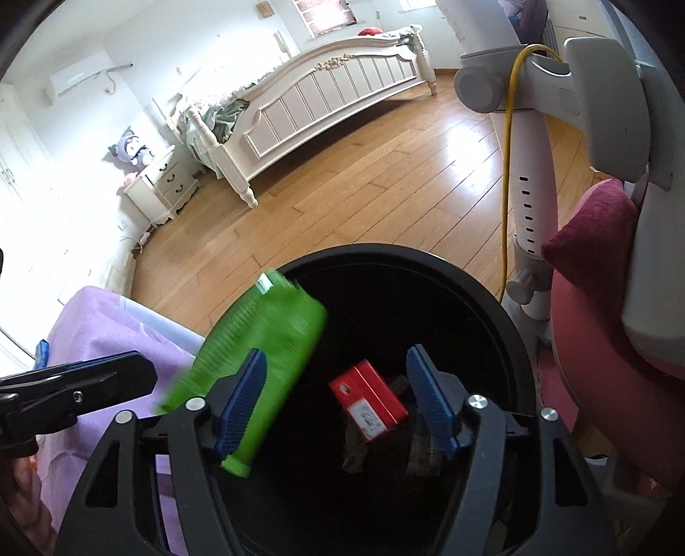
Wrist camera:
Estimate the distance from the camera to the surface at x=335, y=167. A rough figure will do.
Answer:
1.37 m
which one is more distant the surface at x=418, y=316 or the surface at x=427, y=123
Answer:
the surface at x=427, y=123
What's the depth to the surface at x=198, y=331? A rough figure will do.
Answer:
0.98 m
